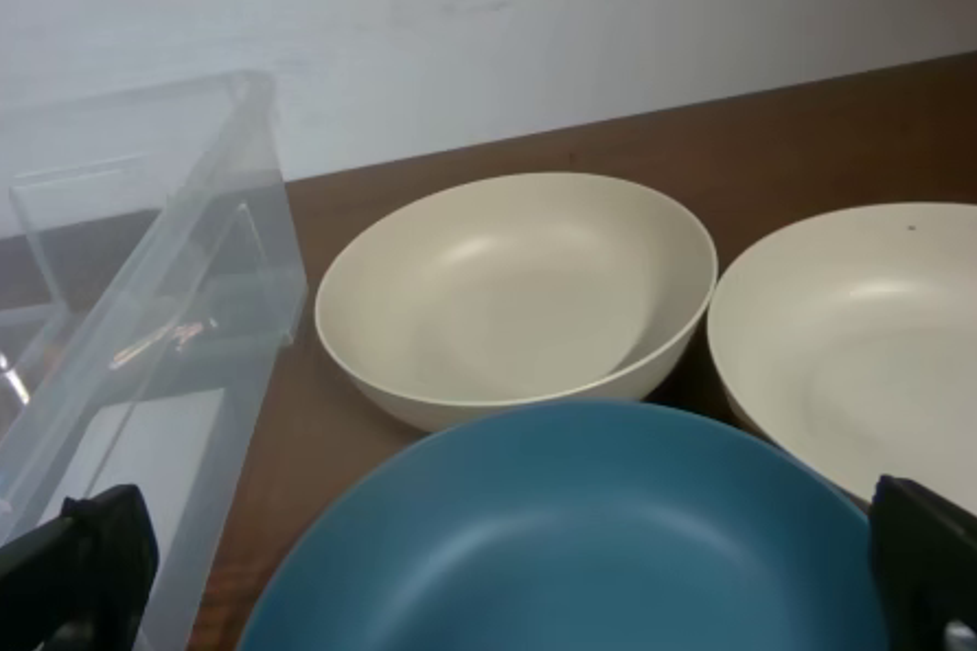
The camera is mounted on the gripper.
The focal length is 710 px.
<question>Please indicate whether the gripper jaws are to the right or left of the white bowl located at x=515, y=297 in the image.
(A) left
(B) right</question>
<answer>A</answer>
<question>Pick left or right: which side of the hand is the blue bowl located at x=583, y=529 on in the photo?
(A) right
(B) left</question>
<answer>A</answer>
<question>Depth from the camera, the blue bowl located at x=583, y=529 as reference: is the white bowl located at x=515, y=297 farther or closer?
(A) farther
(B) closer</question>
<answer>A</answer>
